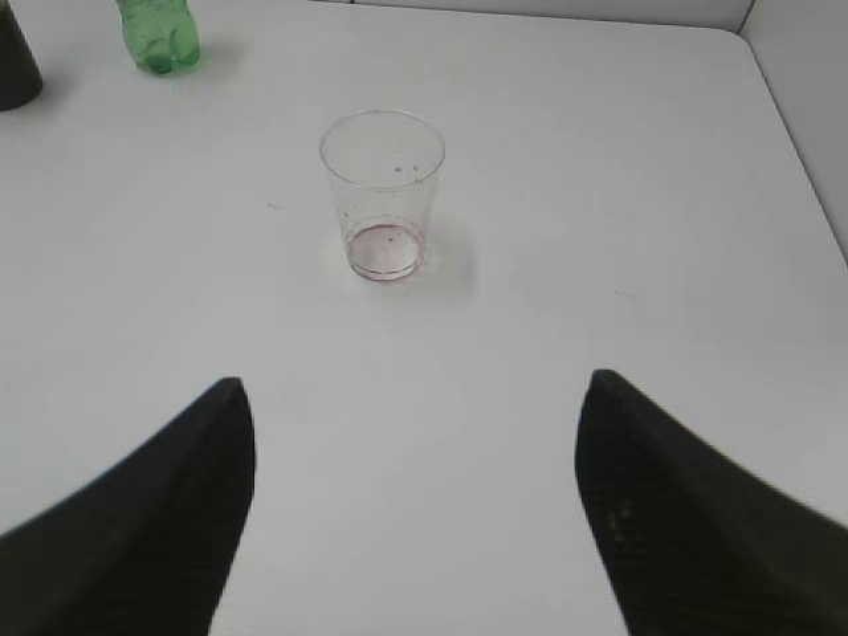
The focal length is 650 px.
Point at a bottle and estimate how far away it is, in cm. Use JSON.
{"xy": [160, 29], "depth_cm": 51.8}
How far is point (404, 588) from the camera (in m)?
0.317
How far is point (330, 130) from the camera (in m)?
0.379
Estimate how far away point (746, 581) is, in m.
0.068
